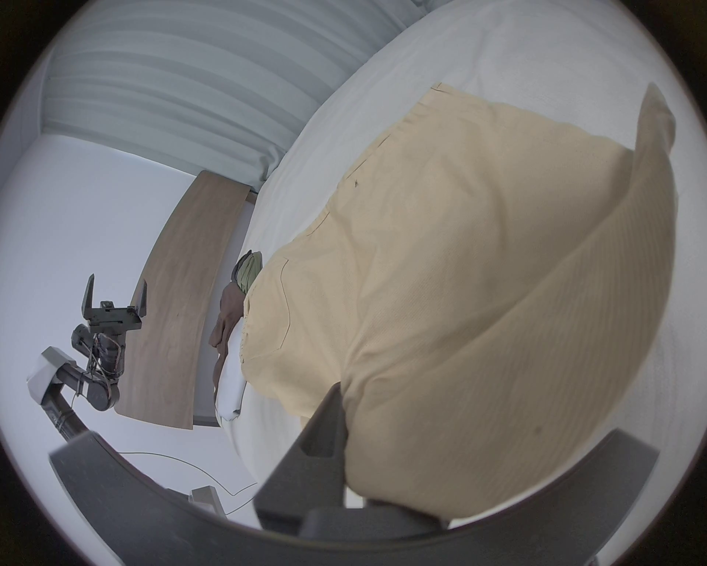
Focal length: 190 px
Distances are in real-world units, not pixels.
The point at x=200, y=325 to the point at x=218, y=189, how far? Roughly is fine.
Answer:
~0.91 m
The point at x=256, y=130 to the point at x=389, y=185, how far? Roughly is fine.
Answer:
~1.24 m
The point at x=308, y=143 to the point at x=288, y=207, how far? Roughly is fine.
Answer:
~0.33 m
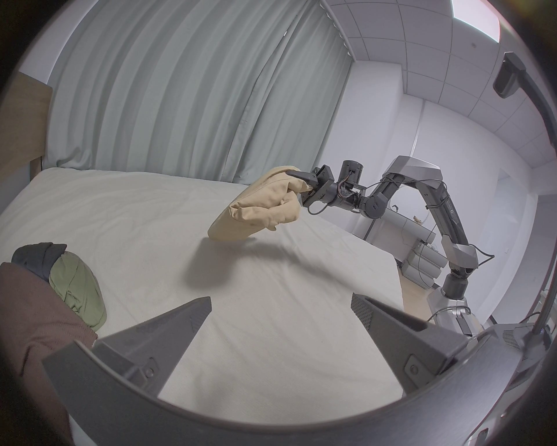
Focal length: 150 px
The point at x=341, y=102 to the point at x=154, y=283, how far? Roughly is fine.
Answer:
~2.75 m
The point at x=155, y=243 to the point at x=355, y=256, how far? Roughly is fine.
Answer:
~0.79 m
The point at x=178, y=221 to the point at x=313, y=255, how far? Roughly is fine.
Answer:
~0.48 m
